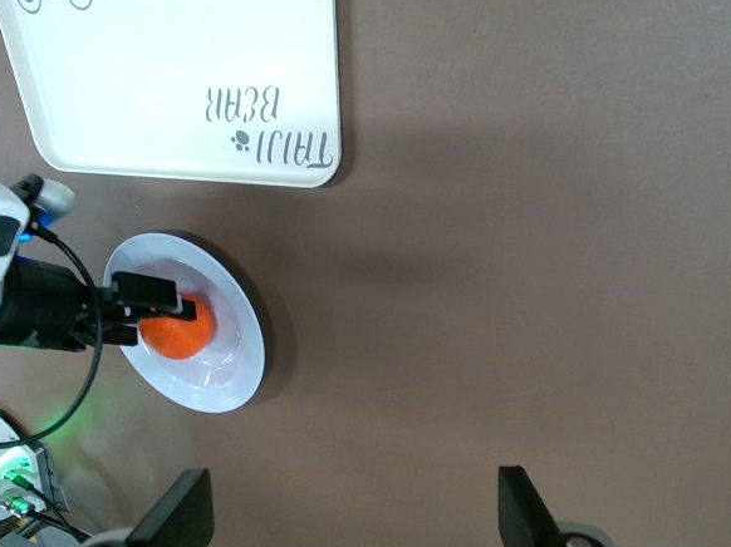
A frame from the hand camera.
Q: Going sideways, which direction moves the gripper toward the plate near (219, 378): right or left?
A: left
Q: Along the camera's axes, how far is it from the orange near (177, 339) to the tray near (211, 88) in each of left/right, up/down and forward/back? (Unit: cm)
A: right: 5.8cm; up: 23.8cm; back: 6.2cm
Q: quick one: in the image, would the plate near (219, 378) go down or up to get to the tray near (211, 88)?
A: up
